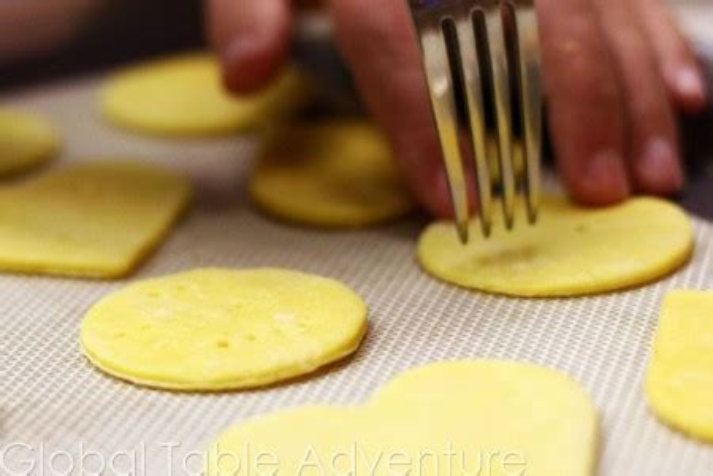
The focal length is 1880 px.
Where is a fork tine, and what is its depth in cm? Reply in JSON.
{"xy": [476, 113], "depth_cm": 39.0}
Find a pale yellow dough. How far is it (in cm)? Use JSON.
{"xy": [224, 329], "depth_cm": 37.2}
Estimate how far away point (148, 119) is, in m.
0.51
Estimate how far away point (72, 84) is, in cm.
54.8
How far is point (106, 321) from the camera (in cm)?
37.8
